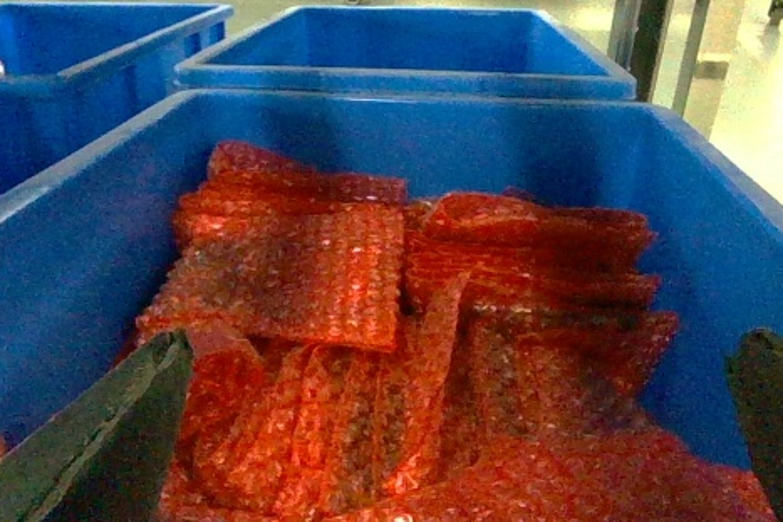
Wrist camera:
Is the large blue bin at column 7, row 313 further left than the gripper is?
yep

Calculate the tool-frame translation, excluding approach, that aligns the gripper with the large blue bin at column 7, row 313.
171 millimeters to the left / 110 millimeters down

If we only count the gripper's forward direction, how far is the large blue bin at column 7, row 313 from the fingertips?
approx. 137 millimeters

